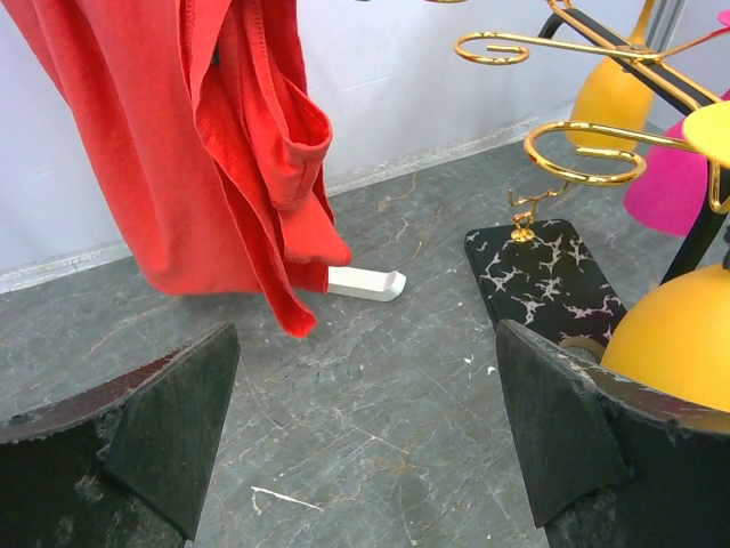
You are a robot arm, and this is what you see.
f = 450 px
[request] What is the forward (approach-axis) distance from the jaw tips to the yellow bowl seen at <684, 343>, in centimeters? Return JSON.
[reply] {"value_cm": 1.6}
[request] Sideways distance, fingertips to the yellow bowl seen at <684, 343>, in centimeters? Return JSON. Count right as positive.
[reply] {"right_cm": 13.6}
